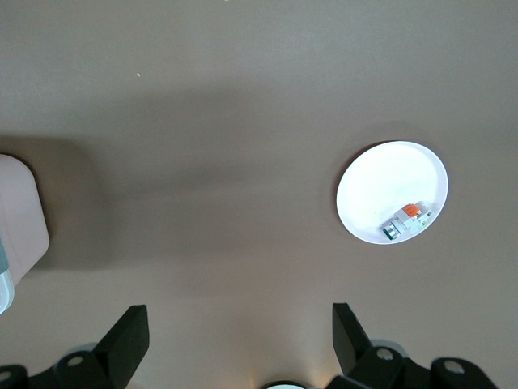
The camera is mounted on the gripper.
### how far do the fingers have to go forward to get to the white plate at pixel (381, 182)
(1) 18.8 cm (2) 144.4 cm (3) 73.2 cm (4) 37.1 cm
(4) 37.1 cm

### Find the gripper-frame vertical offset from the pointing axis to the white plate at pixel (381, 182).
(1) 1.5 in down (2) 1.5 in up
(2) 1.5 in up

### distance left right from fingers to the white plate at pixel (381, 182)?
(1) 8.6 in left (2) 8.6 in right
(2) 8.6 in right

